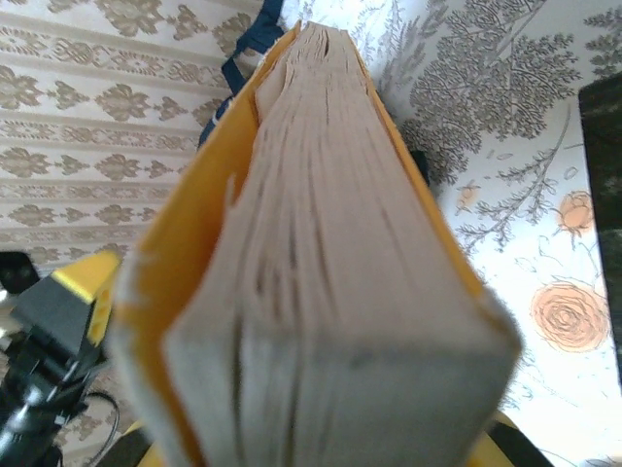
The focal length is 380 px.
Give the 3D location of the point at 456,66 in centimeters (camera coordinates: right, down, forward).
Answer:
(9.6, -11.2, 25.4)

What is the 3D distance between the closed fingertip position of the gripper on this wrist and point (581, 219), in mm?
175

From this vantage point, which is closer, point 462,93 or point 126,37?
point 462,93

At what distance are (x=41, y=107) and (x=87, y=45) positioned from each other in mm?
123

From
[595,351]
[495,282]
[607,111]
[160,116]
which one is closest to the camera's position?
[607,111]

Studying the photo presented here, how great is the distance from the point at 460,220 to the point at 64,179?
2.153 ft

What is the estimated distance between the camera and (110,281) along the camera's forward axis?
0.267 meters

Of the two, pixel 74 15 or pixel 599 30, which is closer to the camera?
pixel 599 30

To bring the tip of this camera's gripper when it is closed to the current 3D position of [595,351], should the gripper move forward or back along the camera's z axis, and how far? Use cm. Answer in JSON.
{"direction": "forward", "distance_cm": 9.7}

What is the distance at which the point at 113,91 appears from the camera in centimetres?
53.4

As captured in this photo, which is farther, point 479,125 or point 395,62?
point 395,62

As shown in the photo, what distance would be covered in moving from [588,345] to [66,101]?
2.086ft

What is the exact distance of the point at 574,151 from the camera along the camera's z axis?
19.5cm

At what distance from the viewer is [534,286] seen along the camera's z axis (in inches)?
8.48

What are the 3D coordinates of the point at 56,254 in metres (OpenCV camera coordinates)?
(-0.551, 0.045, 0.806)

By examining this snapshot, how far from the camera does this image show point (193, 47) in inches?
20.26

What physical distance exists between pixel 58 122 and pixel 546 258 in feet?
2.062

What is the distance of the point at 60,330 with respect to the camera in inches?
9.83

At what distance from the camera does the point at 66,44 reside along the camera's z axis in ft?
1.514

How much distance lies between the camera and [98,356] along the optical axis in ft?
0.890

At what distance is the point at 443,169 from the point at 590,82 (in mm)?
97

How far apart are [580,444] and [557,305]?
73mm

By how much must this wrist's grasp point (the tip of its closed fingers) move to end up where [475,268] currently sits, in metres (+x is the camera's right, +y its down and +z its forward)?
(0.105, -0.013, 0.154)

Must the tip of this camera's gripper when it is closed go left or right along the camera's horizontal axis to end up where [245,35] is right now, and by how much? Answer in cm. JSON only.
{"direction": "left", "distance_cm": 9.1}

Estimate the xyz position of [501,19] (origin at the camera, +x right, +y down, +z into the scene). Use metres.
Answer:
(0.112, -0.128, 0.225)

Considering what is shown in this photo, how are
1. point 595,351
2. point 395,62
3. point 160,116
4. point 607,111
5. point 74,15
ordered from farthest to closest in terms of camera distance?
point 160,116 > point 74,15 > point 395,62 > point 595,351 > point 607,111

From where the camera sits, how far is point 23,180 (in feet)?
2.016
